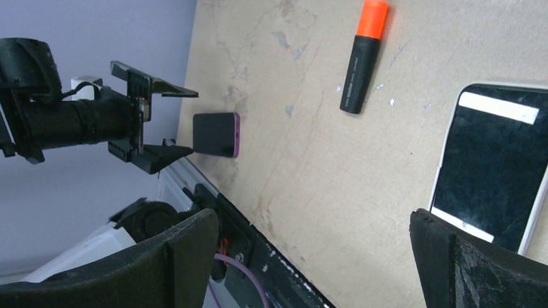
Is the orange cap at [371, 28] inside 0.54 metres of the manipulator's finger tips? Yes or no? Yes.
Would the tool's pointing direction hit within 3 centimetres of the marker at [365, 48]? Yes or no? No.
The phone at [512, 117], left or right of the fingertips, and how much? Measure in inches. 5.3 inches right.
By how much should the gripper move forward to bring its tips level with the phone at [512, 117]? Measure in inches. 3.6 inches.
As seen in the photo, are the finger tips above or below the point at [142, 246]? Above.
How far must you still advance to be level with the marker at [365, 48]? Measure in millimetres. 209 millimetres.
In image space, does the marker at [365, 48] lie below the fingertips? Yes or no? No.
